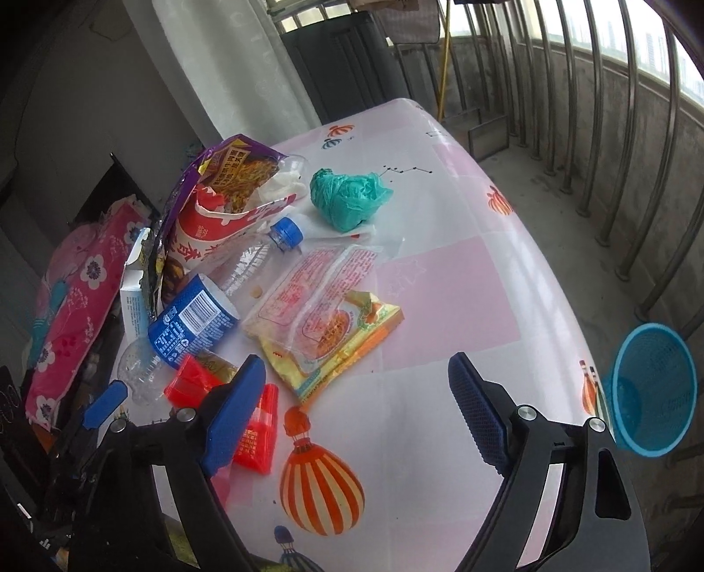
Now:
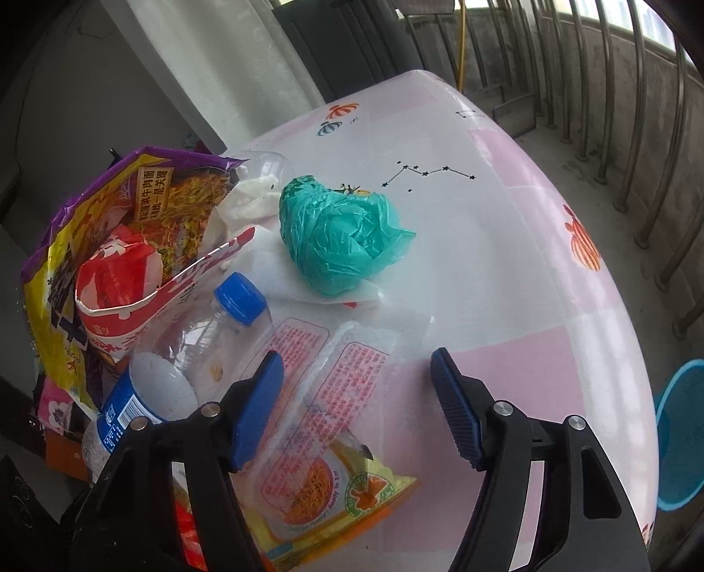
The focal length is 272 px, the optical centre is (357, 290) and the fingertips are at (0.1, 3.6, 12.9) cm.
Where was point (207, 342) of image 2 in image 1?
[259, 262]
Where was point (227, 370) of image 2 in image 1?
[265, 288]
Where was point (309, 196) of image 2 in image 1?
[333, 176]
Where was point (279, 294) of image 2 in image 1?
[308, 235]
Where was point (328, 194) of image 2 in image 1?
[344, 175]
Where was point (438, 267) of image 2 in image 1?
[407, 217]
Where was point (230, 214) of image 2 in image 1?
[264, 196]
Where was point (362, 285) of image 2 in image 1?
[363, 224]
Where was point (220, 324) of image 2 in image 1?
[273, 246]
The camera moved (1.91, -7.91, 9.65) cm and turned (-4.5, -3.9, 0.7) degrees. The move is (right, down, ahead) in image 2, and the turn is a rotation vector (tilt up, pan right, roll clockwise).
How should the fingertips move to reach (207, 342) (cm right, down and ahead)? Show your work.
In image 1: (259, 262)
Lens distortion: too large to triangulate
Estimated depth ≈ 14.2 cm
Right of the camera ≈ -8.9 cm
Down from the camera ≈ 3.1 cm
Offset = (right, down, depth) − fingertips = (-8.9, 3.1, 14.2) − (0.1, 3.6, 12.9) = (-9.0, -0.5, 1.3) cm
Between the fingers? no
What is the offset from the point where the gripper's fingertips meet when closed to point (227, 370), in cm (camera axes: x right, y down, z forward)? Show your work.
In image 1: (265, 288)
Lens distortion: too large to triangulate
Estimated depth ≈ 14.7 cm
Right of the camera ≈ -7.9 cm
Down from the camera ≈ 4.9 cm
Offset = (right, down, depth) − fingertips = (-7.9, 4.9, 14.7) − (0.1, 3.6, 12.9) = (-8.0, 1.3, 1.8) cm
Between the fingers? no
